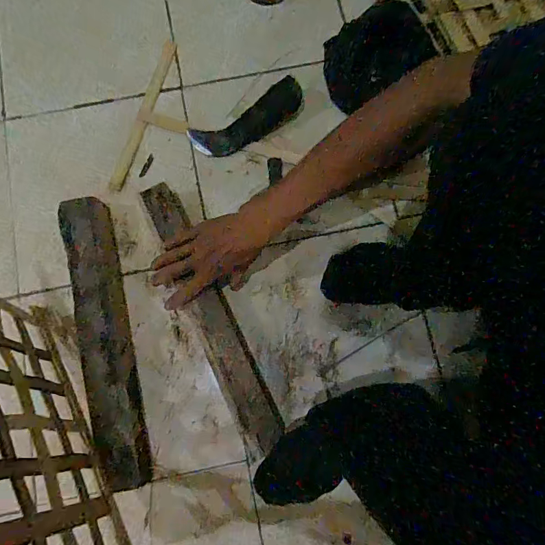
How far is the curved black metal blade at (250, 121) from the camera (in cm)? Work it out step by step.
Edges: (196, 149), (302, 91)
Physical size ≈ 19.3 cm
Size in the image = √((302 − 196)² + (149 − 91)²) = 121 px
Focal length ≈ 400 px
Distance from the camera = focal length × physical size ÷ size in the image = 400 × 19.3 ÷ 121 = 63.8 cm
